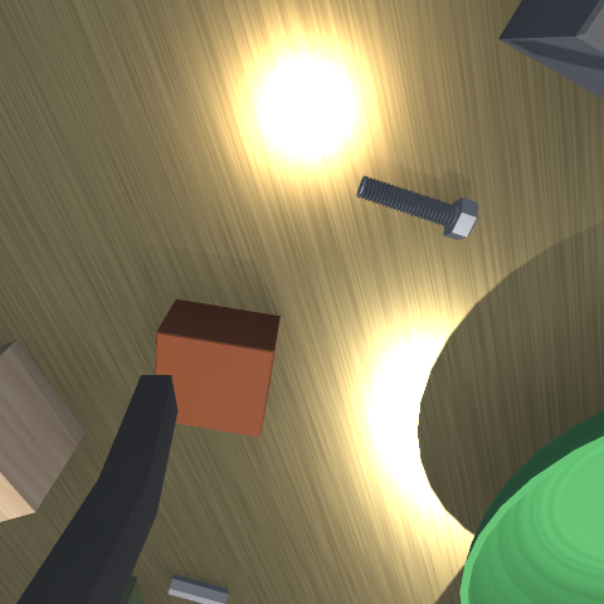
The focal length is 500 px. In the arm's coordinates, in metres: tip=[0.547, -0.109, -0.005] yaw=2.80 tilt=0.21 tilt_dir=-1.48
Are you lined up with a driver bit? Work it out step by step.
Driver bit: pixel (196, 590)
Spot straight below the gripper: (383, 244)
Error right in the picture ≈ -0.085 m
Error up in the picture ≈ -0.204 m
Picture right, in the arm's axes = (cos(yaw), sin(yaw)) = (cos(2.80), sin(2.80)) = (-0.942, 0.335)
Picture up, in the arm's axes = (-sin(yaw), cos(yaw)) = (-0.335, -0.942)
Move = error right × picture right + error up × picture up = -0.085 × (-0.942, 0.335) + (-0.204) × (-0.335, -0.942) = (0.148, 0.164) m
New position = tip + move = (0.547, -0.109) + (0.148, 0.164) = (0.695, 0.055) m
Length of the move = √(0.148² + 0.164²) = 0.221 m
Lined up (within 0.02 m)? 0.221 ≥ 0.02, so no
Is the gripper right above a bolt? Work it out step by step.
Bolt: pixel (424, 206)
Spot straight below the gripper: (383, 244)
Error right in the picture ≈ 0.011 m
Error up in the picture ≈ 0.017 m
Picture right, in the arm's axes = (cos(yaw), sin(yaw)) = (cos(2.80), sin(2.80)) = (-0.942, 0.335)
Picture up, in the arm's axes = (-sin(yaw), cos(yaw)) = (-0.335, -0.942)
Move = error right × picture right + error up × picture up = 0.011 × (-0.942, 0.335) + 0.017 × (-0.335, -0.942) = (-0.016, -0.012) m
New position = tip + move = (0.547, -0.109) + (-0.016, -0.012) = (0.531, -0.121) m
Length of the move = √((-0.016)² + (-0.012)²) = 0.02000 m
Lined up (within 0.02 m)? 0.02000 ≥ 0.02, so no
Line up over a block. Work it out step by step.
Block: pixel (218, 364)
Spot straight below the gripper: (383, 244)
Error right in the picture ≈ -0.058 m
Error up in the picture ≈ -0.039 m
Picture right, in the arm's axes = (cos(yaw), sin(yaw)) = (cos(2.80), sin(2.80)) = (-0.942, 0.335)
Picture up, in the arm's axes = (-sin(yaw), cos(yaw)) = (-0.335, -0.942)
Move = error right × picture right + error up × picture up = -0.058 × (-0.942, 0.335) + (-0.039) × (-0.335, -0.942) = (0.068, 0.017) m
New position = tip + move = (0.547, -0.109) + (0.068, 0.017) = (0.615, -0.092) m
Length of the move = √(0.068² + 0.017²) = 0.070 m
Lined up to begin with (within 0.02 m)? 0.070 ≥ 0.02, so no
